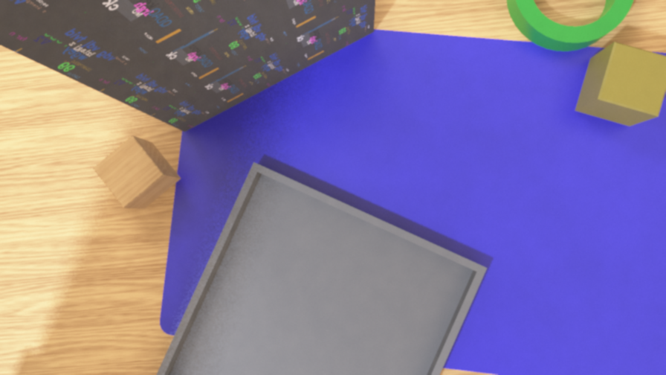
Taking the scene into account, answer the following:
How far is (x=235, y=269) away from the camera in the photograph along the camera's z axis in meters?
0.491

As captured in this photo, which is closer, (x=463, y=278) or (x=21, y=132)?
(x=463, y=278)

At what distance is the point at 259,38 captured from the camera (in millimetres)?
384

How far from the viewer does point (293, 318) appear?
48.6 centimetres

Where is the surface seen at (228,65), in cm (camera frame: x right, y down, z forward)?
(-7.9, -9.3, 40.3)

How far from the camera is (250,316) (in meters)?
0.488

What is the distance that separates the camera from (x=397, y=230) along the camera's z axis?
1.540 feet

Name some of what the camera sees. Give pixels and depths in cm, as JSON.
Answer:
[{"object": "block", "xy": [624, 85], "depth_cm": 43.3}, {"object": "cube", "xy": [136, 173], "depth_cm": 45.8}]

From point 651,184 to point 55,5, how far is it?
482mm

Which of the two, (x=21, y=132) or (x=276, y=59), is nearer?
(x=276, y=59)

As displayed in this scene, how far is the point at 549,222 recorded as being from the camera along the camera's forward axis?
480 millimetres

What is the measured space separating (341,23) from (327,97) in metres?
0.080

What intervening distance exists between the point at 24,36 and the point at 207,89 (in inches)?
7.21

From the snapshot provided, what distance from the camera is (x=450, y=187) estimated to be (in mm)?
487

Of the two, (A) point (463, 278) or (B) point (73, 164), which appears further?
(B) point (73, 164)

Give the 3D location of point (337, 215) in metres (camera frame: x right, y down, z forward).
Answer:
(0.004, 0.026, 0.488)

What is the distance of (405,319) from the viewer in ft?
1.573

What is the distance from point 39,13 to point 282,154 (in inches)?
10.83
